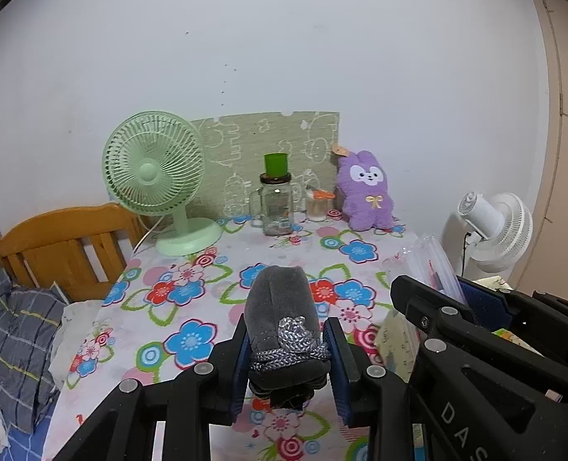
- Give me the depth of the spot at pixel (304, 185).
- Estimated at 69.4 centimeters.
- Please tell me the depth of the spot at pixel (297, 374) as seen from the camera.
- Its depth is about 8.2 centimeters.
- Tell me how far into the scene the spot at pixel (371, 302) sits, measured from the camera.
- Roughly 37.9 centimeters.
- Answer this for the image: the spot at pixel (213, 420) closer to the camera than the spot at pixel (220, 309)? Yes or no?
- yes
